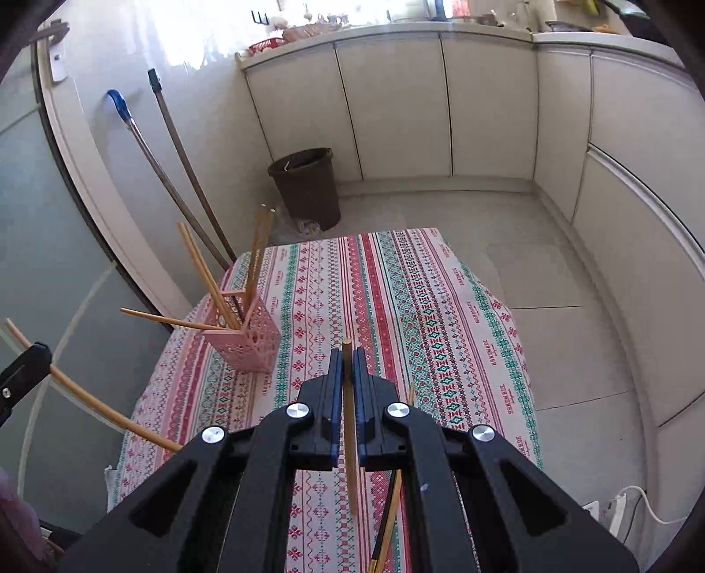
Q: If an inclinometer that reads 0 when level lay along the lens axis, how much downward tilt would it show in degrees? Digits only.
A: 45
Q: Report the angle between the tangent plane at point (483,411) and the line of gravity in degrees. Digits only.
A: 90
